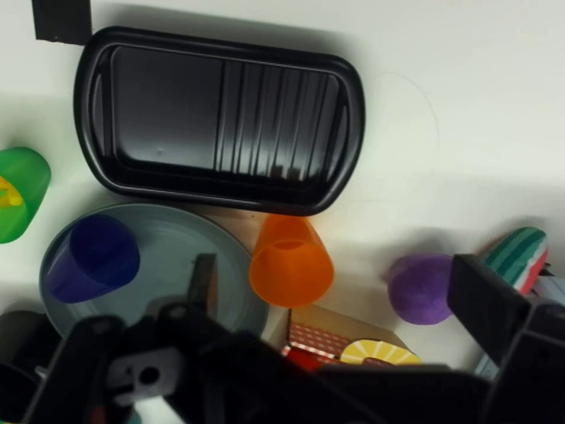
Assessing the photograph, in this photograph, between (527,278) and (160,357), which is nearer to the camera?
(160,357)

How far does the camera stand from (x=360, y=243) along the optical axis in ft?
1.573

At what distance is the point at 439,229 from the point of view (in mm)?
474

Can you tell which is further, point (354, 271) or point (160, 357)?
point (354, 271)

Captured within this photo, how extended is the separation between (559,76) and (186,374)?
424 mm

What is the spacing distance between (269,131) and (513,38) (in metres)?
0.220

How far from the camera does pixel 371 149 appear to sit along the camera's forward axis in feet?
1.399

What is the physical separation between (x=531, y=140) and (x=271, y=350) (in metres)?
0.421

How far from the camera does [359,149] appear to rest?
395mm

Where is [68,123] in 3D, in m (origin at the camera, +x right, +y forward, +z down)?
(-0.206, 0.402, -0.085)

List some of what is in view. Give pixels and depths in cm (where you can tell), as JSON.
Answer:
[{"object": "plate", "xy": [169, 241], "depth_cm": 46.6}, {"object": "black pot", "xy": [2, 365]}, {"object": "black baking pan", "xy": [218, 118], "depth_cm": 40.3}, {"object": "orange cup", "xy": [290, 265], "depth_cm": 46.0}]

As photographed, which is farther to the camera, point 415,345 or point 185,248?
point 415,345

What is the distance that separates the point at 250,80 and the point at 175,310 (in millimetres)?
310

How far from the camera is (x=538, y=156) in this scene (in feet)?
1.432

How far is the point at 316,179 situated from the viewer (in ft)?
1.432

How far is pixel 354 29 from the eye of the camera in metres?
0.373

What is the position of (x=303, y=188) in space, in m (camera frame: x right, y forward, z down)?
(0.021, 0.441, -0.024)

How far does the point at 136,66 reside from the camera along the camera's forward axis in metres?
0.376
